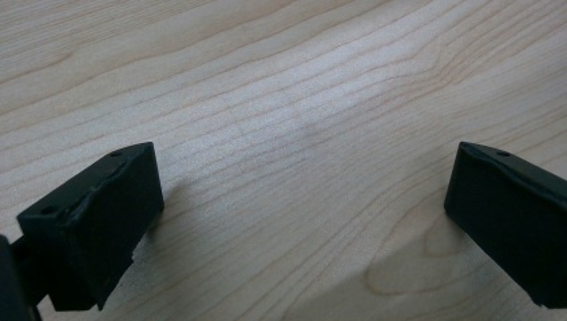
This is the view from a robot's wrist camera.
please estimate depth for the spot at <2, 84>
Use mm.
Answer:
112 mm from the camera.
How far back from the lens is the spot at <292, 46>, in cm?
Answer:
Close to 12.1 cm.
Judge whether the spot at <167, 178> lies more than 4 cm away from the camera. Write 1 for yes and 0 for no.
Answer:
1
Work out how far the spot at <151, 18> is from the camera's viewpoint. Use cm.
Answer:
The camera is 12.6 cm from the spot at <151, 18>.
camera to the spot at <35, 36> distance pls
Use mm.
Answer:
121 mm.
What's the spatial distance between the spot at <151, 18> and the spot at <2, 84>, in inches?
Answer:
I'd say 2.5 in.
